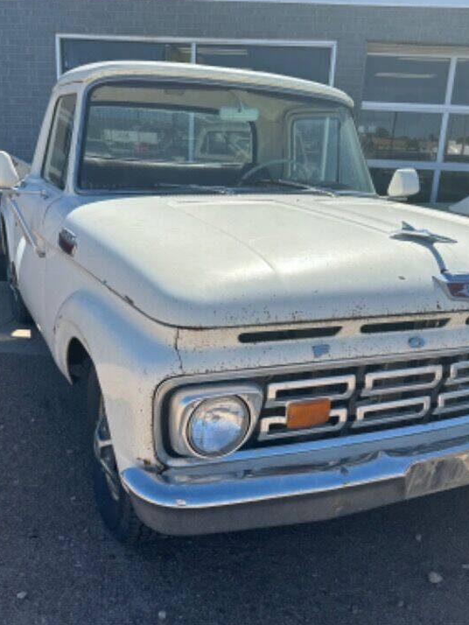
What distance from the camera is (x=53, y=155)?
379 centimetres

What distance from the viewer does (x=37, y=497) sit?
3.17 meters

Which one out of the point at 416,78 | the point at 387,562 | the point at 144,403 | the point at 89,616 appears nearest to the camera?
the point at 144,403

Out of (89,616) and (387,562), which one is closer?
(89,616)

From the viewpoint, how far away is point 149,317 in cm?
202

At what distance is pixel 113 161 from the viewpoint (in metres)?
3.35

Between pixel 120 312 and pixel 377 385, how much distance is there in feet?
3.13

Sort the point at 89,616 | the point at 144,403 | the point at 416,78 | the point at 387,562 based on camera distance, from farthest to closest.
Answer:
1. the point at 416,78
2. the point at 387,562
3. the point at 89,616
4. the point at 144,403

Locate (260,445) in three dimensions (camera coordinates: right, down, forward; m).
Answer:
(0.09, 0.46, 2.17)

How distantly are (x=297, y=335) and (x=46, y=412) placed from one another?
8.41 feet

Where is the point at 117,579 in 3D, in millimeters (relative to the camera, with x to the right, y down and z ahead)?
(-493, 1125, 2626)

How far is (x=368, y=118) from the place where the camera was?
328 inches

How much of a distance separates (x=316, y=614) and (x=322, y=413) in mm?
937

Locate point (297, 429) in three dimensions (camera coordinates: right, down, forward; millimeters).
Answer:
(219, 404, 2184)

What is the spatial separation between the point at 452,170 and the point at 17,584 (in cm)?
758

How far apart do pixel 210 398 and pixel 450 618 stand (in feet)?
4.75

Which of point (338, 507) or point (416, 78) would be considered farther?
point (416, 78)

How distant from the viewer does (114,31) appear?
7.99 m

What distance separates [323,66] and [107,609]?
23.5ft

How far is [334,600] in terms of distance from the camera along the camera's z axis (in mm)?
2606

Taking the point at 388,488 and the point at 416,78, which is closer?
the point at 388,488

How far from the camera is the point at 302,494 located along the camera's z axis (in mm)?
2075

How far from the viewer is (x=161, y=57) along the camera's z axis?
319 inches
